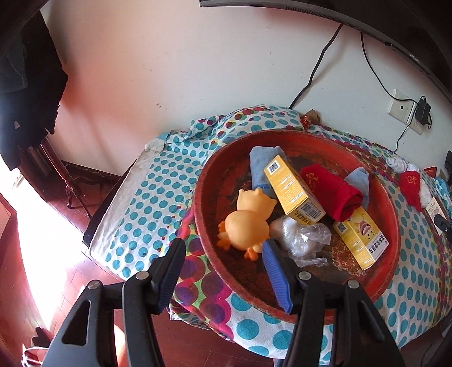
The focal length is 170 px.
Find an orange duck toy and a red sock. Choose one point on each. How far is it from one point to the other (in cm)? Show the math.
Orange duck toy: pixel (245, 229), depth ≈ 17.5 cm
Red sock: pixel (339, 199), depth ≈ 17.9 cm
Difference in the image plane ≈ 12.4 cm
Depth difference = 17.9 − 17.5 = 0.4 cm
Straight-line distance = √(difference in the image plane² + depth difference²) = √(12.4² + 0.4²) = 12.4 cm
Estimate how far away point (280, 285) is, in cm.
7.5
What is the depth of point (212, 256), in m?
0.161
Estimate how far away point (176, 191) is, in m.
0.459
